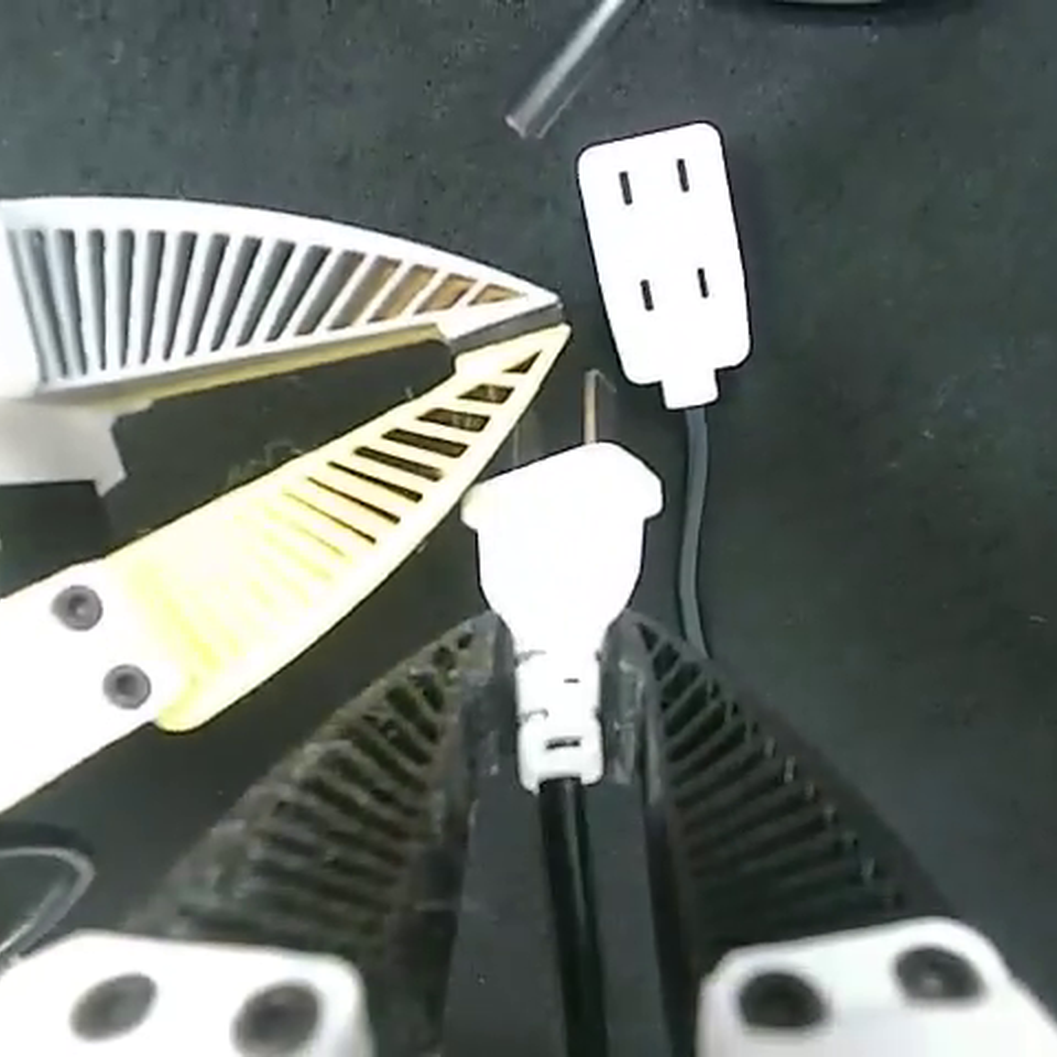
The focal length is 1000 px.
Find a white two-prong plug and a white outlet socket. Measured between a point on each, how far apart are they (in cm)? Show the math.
White two-prong plug: at (560, 522), depth ≈ 12.8 cm
White outlet socket: at (668, 241), depth ≈ 20.5 cm
Gap in the image plane ≈ 6.0 cm
Depth gap = 20.5 - 12.8 = 7.7 cm
Straight-line distance = sqrt(gap in the image plane^2 + depth gap^2) = sqrt(6.0^2 + 7.7^2) = 9.8 cm
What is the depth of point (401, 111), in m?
0.214
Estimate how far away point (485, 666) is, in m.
0.121
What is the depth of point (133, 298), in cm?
12.5
